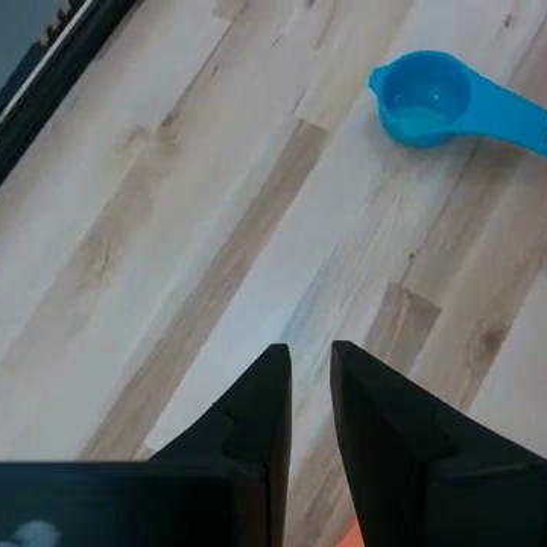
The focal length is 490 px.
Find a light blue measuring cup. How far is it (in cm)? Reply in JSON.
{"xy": [438, 101], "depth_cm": 35.9}
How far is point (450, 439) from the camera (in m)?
0.063
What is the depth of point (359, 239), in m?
0.358
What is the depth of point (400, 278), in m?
0.346
